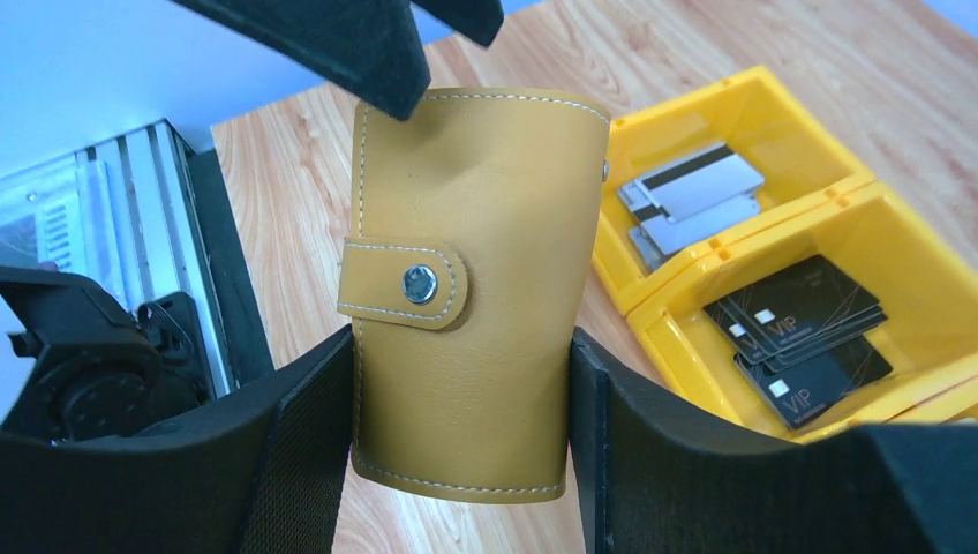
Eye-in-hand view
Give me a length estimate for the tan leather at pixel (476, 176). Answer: 0.101 metres
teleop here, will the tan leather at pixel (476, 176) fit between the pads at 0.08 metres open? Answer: yep
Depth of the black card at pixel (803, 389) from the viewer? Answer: 0.325 metres
